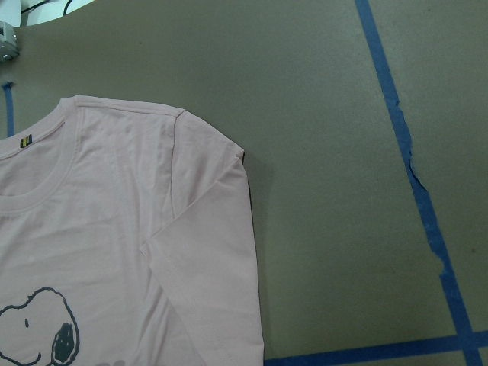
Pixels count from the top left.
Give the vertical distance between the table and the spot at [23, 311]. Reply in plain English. Measured up from the table, the spot at [23, 311] is at 0.0cm.
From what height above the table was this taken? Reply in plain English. The camera is 28.8cm above the table.
